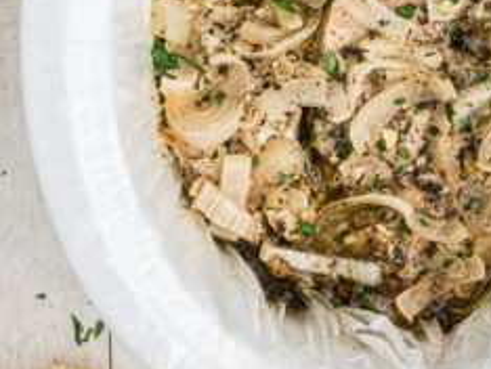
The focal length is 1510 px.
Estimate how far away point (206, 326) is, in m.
0.583
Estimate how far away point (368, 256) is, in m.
0.650
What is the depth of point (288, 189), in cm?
64.1
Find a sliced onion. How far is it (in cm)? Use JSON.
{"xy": [326, 265], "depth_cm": 64.2}
